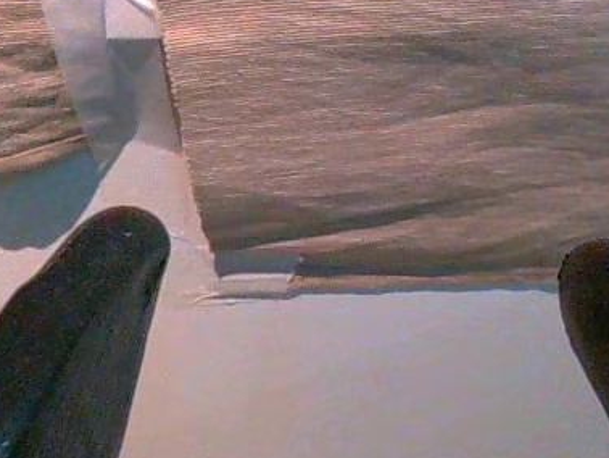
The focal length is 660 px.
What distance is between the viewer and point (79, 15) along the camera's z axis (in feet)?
0.839

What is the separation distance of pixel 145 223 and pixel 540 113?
245mm

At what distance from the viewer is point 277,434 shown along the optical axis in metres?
0.483

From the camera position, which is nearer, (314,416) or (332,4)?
(332,4)

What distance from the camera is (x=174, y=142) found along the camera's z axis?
308 mm

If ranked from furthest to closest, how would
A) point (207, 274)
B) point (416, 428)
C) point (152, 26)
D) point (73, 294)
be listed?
point (416, 428) → point (207, 274) → point (152, 26) → point (73, 294)

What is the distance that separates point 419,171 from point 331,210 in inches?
1.87

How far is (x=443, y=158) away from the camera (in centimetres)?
31.2

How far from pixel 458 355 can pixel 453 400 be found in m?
0.050

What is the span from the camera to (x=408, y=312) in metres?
0.404

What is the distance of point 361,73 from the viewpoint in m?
0.276

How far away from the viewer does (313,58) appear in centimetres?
27.0

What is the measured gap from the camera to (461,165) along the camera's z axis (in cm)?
31.6

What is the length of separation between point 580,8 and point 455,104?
0.064m

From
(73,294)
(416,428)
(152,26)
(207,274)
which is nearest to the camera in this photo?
(73,294)

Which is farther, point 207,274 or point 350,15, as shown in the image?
point 207,274

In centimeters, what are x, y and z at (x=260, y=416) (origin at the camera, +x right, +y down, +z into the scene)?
(-3.1, 13.2, 46.8)

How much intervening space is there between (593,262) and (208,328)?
331 millimetres

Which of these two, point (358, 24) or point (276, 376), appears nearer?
point (358, 24)

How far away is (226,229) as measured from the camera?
33.4cm

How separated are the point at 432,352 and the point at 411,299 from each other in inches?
2.12

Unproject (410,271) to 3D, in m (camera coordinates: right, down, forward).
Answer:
(0.060, 0.024, 0.374)

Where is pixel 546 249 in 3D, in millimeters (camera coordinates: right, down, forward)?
(134, 11, 362)
